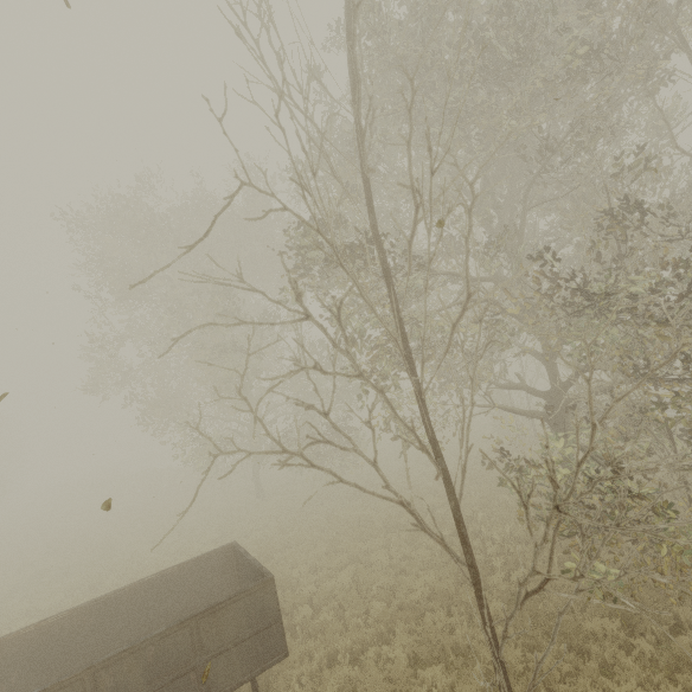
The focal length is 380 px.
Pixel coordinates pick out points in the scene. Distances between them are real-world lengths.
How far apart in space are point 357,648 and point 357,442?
454 inches

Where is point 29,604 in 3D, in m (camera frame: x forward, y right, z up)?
(13.61, -11.20, -9.19)

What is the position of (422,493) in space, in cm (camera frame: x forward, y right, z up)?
(1587, 326, -627)

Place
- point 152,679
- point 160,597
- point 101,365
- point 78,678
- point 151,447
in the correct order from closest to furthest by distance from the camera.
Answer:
point 78,678 → point 152,679 → point 160,597 → point 101,365 → point 151,447

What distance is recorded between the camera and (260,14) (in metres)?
6.65

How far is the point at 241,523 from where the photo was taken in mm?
18124

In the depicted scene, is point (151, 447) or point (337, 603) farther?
point (151, 447)

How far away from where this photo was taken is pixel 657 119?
1160cm

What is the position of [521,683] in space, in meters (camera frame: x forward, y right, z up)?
(6.55, 3.14, -6.00)

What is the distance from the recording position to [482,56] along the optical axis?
329 inches

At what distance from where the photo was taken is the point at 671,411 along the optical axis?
20.8m

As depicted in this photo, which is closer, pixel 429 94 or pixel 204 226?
pixel 429 94

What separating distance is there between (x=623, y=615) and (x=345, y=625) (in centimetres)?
607

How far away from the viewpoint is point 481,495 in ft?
48.3

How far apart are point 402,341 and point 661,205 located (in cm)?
482

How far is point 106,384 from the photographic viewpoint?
20.8 m

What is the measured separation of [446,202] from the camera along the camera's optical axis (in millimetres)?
10959

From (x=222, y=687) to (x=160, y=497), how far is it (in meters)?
25.6

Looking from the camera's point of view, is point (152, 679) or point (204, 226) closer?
point (152, 679)

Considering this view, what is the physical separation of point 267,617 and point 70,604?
11.1m

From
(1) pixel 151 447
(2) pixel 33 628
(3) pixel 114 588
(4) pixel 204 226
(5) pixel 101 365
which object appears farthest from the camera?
(1) pixel 151 447

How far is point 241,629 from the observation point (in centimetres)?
670
